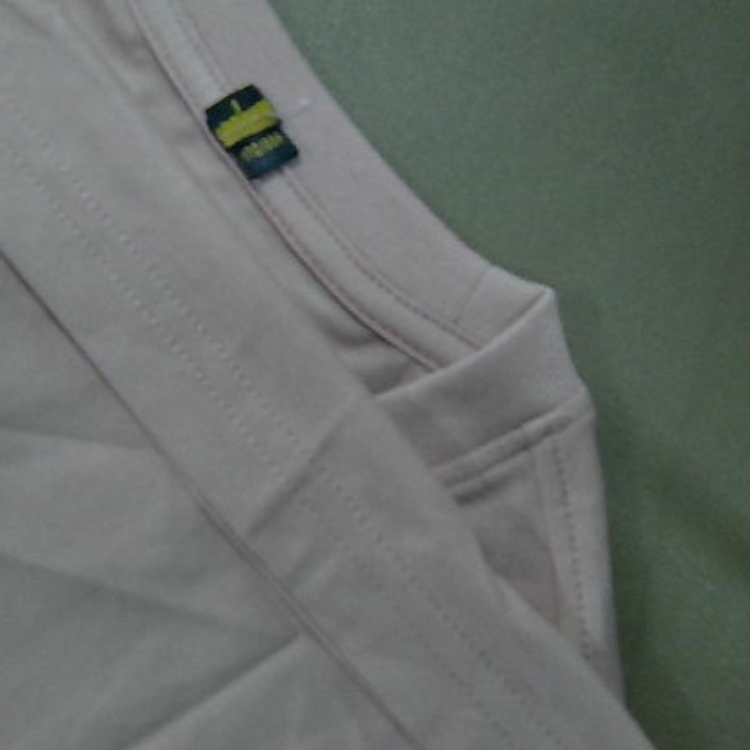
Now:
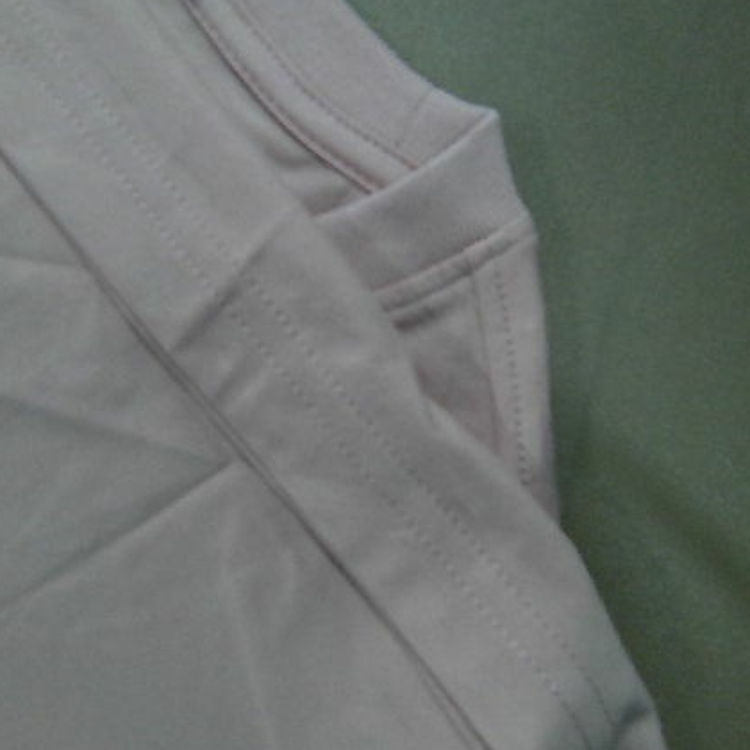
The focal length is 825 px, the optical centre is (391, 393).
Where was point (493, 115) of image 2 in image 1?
[550, 293]
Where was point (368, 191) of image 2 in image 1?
[428, 369]
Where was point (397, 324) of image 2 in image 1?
[457, 498]
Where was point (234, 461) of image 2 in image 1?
[301, 635]
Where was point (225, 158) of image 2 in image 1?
[290, 342]
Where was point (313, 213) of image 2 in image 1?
[374, 392]
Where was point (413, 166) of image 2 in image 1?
[472, 345]
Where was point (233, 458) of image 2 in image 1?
[299, 631]
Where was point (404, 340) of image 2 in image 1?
[464, 512]
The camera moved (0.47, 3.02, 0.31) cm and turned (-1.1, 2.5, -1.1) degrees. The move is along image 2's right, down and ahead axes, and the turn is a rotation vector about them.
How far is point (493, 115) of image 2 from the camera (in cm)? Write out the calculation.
Same point in image 1: (550, 293)
Lens distortion: small
Without the rotation = (550, 293) rotated by (1.1, -2.5, 1.1) degrees = (515, 280)
Disparity in y = 280 - 115 = 165 px
Pixels from centre = 280 - 393 = -113 px
Depth = (focal length · move down - pixels from centre · move ahead) / disparity = (825 · 3.02 - (-113) · 0.31) / 165 = (2491.5 - (-35.03)) / 165 = 2526.53 / 165 = 15.3 cm
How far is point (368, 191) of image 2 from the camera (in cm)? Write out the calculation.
Same point in image 1: (428, 369)
Lens distortion: small
Without the rotation = (428, 369) rotated by (1.1, -2.5, 1.1) degrees = (393, 354)
Disparity in y = 354 - 191 = 163 px
Pixels from centre = 354 - 393 = -39 px
Depth = (focal length · move down - pixels from centre · move ahead) / disparity = (825 · 3.02 - (-39) · 0.31) / 163 = (2491.5 - (-12.09)) / 163 = 2503.59 / 163 = 15.4 cm
